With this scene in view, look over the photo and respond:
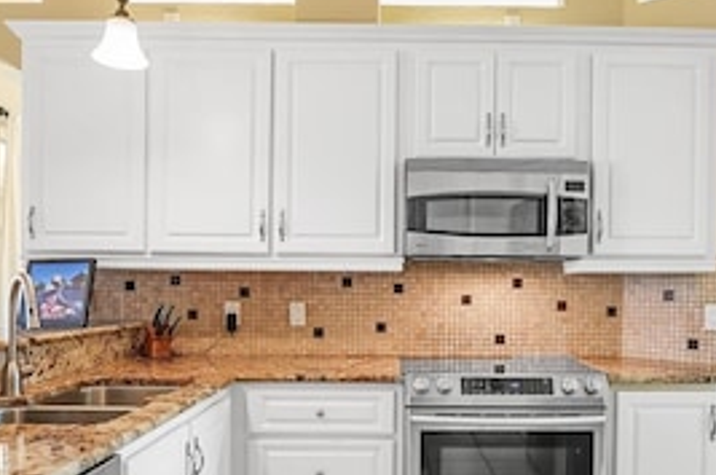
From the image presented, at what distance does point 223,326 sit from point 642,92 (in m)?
2.21

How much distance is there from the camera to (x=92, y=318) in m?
3.44

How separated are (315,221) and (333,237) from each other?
11cm

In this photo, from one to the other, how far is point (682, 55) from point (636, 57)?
20 cm

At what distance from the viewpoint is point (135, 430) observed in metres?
1.70

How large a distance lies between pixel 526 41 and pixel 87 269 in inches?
84.4

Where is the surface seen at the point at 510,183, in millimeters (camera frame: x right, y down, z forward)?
(656, -215, 3001)

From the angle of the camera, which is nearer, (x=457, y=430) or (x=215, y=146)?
(x=457, y=430)

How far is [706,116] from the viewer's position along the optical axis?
3.07m

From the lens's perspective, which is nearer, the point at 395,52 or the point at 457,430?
the point at 457,430

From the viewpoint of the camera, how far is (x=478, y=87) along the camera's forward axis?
312cm

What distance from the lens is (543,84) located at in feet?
10.2

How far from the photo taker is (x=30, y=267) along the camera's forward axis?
3164 millimetres

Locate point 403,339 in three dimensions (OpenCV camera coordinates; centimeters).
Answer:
(23, 51, 343)

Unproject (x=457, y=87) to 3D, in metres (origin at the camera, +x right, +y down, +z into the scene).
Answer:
(0.44, -0.64, 3.12)

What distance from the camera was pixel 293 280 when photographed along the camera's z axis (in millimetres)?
3472

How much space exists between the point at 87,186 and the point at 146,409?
4.96ft

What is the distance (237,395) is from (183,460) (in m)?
0.67

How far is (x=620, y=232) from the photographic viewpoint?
3.07 meters

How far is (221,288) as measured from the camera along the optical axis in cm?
349
